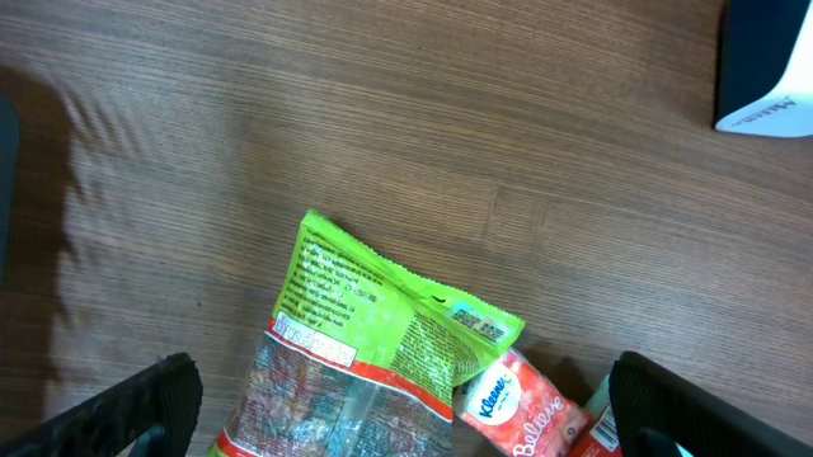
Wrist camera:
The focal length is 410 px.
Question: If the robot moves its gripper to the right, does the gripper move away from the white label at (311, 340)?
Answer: yes

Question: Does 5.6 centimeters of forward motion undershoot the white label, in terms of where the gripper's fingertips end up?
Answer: yes

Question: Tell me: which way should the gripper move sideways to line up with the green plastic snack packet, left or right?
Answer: left

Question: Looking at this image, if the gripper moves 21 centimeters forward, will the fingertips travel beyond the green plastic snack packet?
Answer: yes

